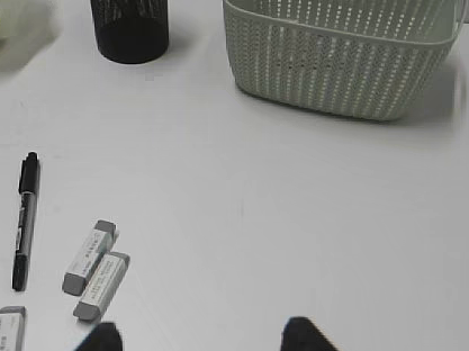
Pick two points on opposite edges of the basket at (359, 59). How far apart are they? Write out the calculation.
Actual size ≈ 17.4 cm
Edges: (230, 60), (442, 60)
Apparent size = 442 - 230 = 212 px
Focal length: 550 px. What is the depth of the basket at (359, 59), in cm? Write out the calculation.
Distance from the camera = focal length × actual size / apparent size = 550 × 17.4 / 212 = 45.1 cm
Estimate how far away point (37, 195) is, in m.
0.43
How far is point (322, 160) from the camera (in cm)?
46.0
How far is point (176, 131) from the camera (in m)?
0.48
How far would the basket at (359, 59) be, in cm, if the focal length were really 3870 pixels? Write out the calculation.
Distance from the camera = focal length × actual size / apparent size = 3870 × 17.4 / 212 = 317.6 cm
